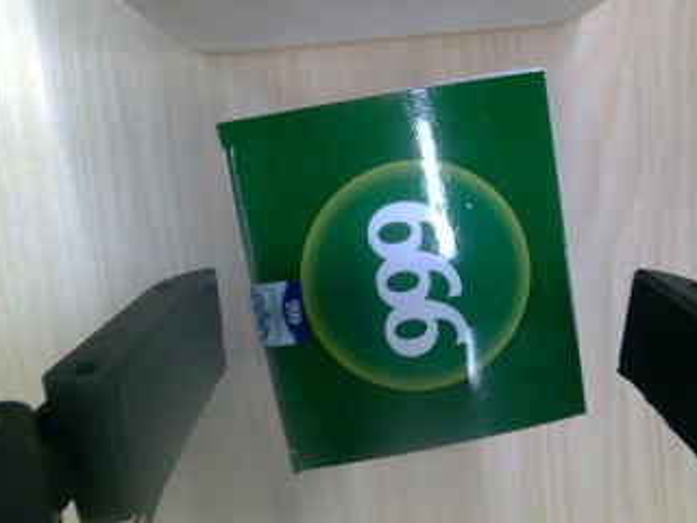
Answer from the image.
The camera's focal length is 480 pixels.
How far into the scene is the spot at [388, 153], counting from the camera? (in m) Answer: Approximately 0.108 m.
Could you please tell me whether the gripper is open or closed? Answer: It is open.
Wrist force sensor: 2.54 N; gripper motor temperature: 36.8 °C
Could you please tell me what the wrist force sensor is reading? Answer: 2.54 N
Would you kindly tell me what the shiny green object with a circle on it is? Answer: It is a green box with white digits printed on it.
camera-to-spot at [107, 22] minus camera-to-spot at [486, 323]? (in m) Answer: Roughly 0.065 m farther from the camera.
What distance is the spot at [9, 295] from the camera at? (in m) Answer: Its depth is about 0.191 m.
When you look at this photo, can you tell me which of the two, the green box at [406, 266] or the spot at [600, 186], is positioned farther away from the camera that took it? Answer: The spot at [600, 186] is deeper.
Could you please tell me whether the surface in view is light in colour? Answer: Yes, the surface is a light wood colour.
